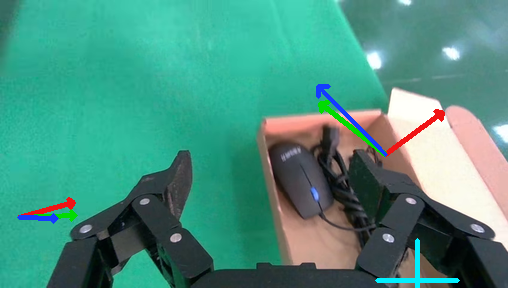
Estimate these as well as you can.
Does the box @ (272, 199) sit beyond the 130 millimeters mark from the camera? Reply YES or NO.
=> YES
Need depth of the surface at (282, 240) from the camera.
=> 287 millimeters
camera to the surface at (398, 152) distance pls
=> 342 millimeters
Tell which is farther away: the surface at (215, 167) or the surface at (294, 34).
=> the surface at (294, 34)
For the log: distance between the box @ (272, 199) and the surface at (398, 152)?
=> 179 millimeters
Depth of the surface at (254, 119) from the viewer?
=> 379 millimeters
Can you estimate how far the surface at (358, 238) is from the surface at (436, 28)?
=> 541 millimeters
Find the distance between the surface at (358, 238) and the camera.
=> 317 millimeters
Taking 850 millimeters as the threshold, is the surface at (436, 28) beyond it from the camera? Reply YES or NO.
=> NO
